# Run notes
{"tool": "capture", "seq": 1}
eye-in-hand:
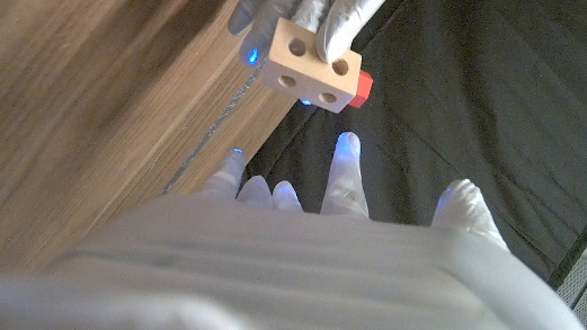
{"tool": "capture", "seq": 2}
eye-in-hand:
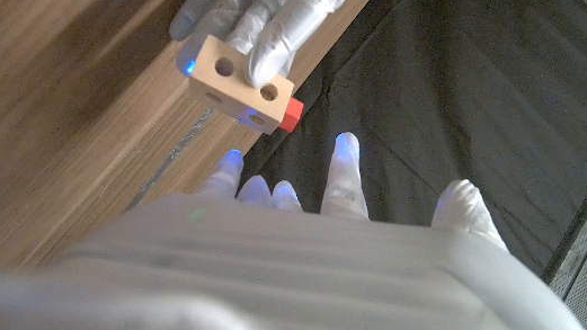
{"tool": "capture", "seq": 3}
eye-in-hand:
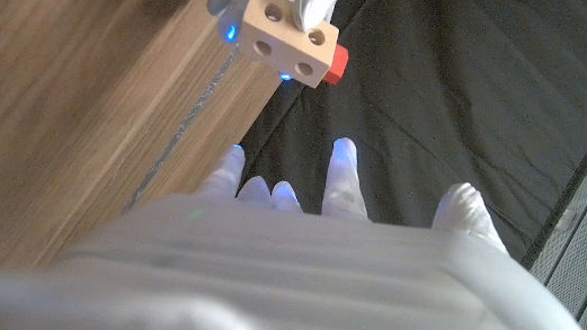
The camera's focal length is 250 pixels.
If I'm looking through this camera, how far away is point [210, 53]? about 35.5 centimetres
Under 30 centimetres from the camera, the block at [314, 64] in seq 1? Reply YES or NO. YES
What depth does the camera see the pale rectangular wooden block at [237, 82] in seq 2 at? about 17.3 centimetres
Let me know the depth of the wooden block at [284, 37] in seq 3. about 16.2 centimetres
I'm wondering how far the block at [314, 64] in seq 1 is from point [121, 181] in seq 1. about 28.0 centimetres
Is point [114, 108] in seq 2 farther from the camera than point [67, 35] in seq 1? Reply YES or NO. YES
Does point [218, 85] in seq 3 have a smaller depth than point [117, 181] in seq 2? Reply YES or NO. NO
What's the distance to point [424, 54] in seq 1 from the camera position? about 67.4 centimetres
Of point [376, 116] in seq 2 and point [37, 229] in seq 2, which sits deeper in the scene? point [376, 116] in seq 2
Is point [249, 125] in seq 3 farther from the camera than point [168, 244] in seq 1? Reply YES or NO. YES
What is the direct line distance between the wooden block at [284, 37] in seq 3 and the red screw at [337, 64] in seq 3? about 4.2 centimetres
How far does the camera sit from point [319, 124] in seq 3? about 67.0 centimetres
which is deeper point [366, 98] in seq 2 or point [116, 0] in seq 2 point [366, 98] in seq 2
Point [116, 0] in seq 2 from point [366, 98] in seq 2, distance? about 58.8 centimetres
